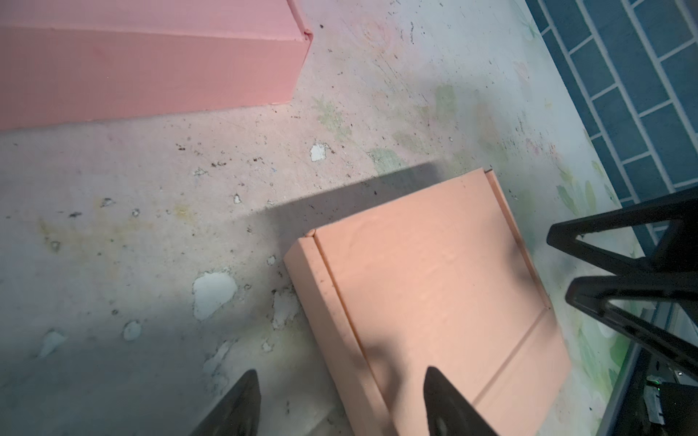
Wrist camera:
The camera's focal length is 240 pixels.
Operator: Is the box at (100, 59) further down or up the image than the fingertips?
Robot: up
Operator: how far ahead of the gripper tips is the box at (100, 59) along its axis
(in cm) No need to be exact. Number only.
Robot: 5
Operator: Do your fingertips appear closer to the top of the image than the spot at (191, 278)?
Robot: no
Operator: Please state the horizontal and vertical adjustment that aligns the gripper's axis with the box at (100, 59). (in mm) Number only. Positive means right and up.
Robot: (-87, 103)
